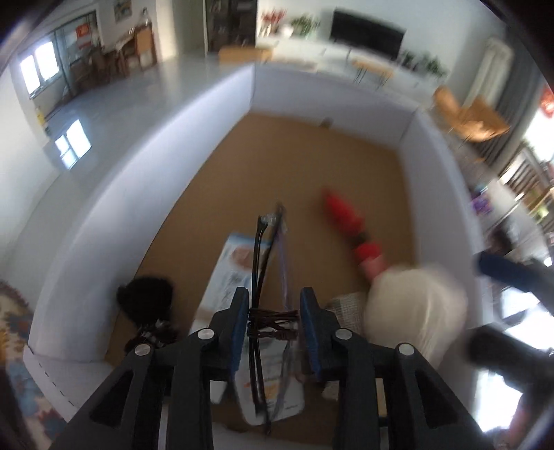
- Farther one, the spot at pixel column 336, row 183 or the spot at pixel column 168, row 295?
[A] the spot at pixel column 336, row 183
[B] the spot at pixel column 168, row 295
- [A] the spot at pixel column 336, row 183
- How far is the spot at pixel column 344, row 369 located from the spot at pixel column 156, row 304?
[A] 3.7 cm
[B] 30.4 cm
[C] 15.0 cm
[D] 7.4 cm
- [C] 15.0 cm
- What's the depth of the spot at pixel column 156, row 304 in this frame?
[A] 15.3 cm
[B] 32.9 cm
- [A] 15.3 cm
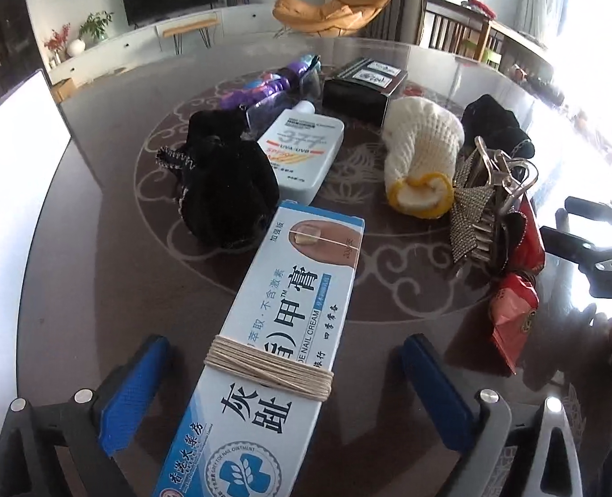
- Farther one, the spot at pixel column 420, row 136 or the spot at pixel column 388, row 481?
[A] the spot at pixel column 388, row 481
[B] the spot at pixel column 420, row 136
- [B] the spot at pixel column 420, row 136
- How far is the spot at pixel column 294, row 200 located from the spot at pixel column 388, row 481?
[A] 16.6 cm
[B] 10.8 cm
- [A] 16.6 cm
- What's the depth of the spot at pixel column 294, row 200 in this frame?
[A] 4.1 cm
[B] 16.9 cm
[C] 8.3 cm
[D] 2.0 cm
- [B] 16.9 cm
